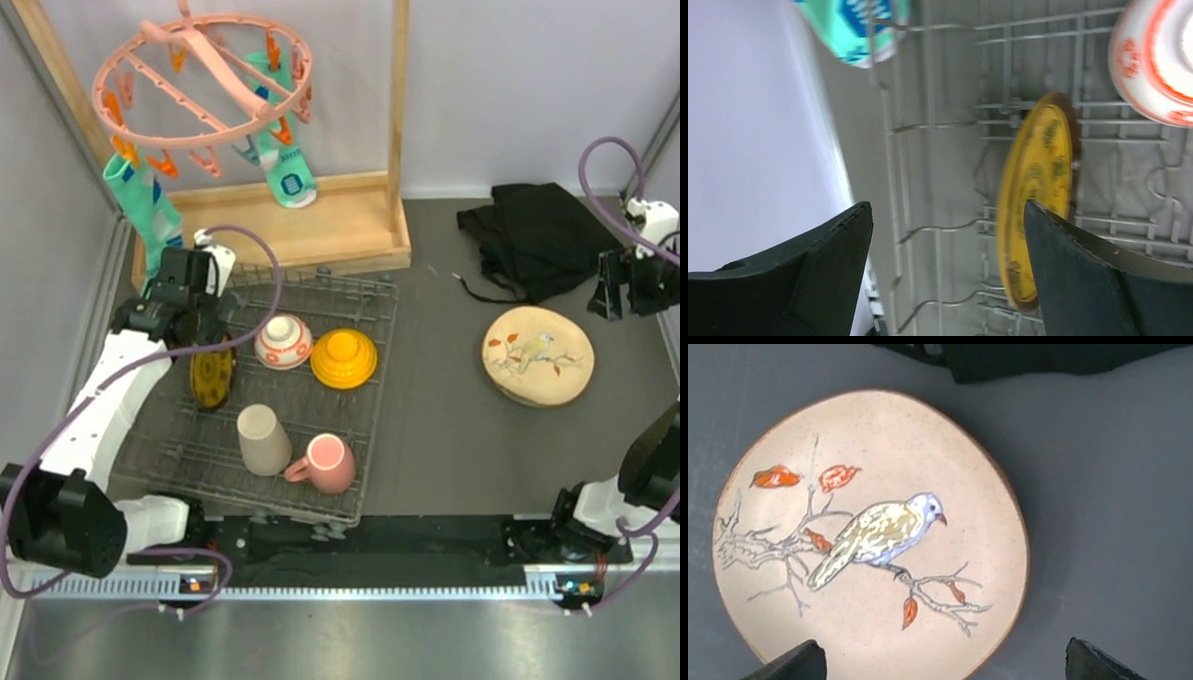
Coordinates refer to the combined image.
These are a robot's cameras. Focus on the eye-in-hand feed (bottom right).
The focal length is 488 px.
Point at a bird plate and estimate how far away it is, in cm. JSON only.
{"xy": [871, 551], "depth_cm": 32.0}
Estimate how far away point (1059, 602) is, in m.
0.34
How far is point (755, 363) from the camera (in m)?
0.33
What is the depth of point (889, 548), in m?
0.32
